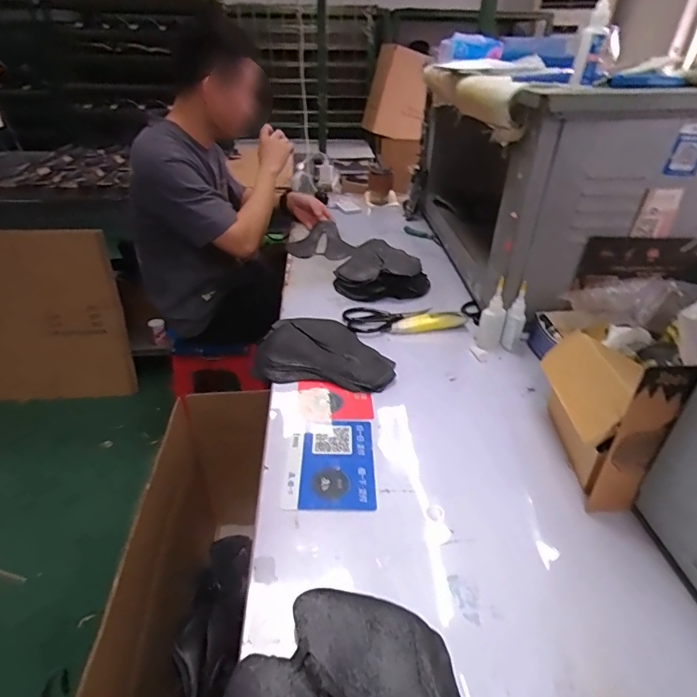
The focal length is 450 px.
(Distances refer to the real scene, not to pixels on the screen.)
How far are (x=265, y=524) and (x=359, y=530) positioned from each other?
0.11m

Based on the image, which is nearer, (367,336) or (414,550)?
(414,550)

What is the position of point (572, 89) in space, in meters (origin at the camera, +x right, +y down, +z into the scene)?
(0.320, -0.371, 0.643)

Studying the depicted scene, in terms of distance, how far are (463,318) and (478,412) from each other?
0.861 ft

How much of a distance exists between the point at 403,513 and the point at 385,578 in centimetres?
8.6

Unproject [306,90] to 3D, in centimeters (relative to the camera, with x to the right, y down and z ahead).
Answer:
(-21.1, -128.2, 223.3)

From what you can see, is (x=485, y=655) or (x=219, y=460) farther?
(x=219, y=460)

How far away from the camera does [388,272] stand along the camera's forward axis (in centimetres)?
99.1

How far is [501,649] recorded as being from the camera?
1.408 feet

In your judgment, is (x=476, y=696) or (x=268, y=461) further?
(x=268, y=461)

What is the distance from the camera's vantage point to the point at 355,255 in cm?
114.5

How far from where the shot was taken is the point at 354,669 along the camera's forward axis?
1.309 feet

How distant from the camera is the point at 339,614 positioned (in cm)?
43.6

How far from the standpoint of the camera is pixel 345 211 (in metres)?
1.50

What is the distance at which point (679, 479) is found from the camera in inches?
19.02

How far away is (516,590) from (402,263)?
0.71 meters

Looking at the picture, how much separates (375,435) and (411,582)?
0.22 meters

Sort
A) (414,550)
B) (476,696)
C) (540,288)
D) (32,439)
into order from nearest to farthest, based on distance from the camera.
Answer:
(476,696), (414,550), (540,288), (32,439)

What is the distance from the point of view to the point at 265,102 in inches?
47.74

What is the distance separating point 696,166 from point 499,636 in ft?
2.43

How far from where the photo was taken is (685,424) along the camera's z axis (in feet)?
1.55

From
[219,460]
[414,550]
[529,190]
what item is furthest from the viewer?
[219,460]

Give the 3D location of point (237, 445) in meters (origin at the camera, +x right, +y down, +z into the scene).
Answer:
(-0.308, 0.269, 1.246)
